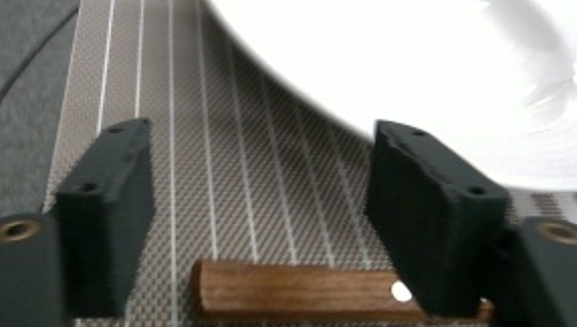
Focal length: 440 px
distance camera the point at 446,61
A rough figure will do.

22 cm

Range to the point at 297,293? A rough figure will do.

12 cm

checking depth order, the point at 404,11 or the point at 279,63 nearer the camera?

the point at 279,63

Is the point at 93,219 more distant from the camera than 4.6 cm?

yes

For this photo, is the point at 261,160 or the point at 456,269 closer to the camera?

the point at 456,269

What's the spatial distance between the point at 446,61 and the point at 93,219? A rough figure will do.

20 cm

